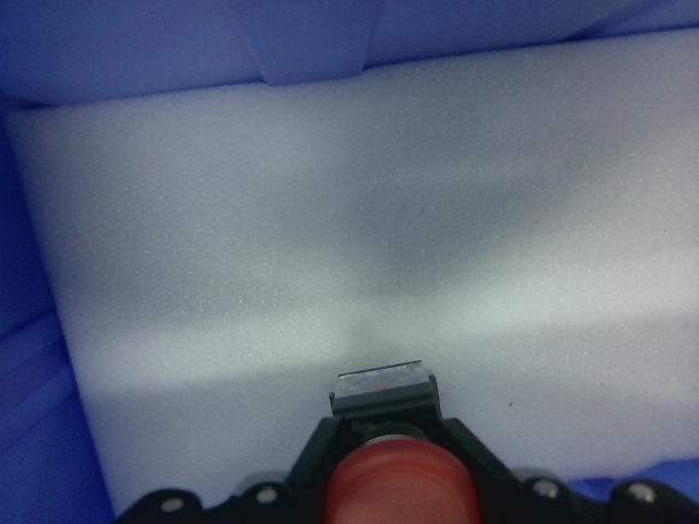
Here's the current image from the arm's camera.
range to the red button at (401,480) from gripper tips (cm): 4.6
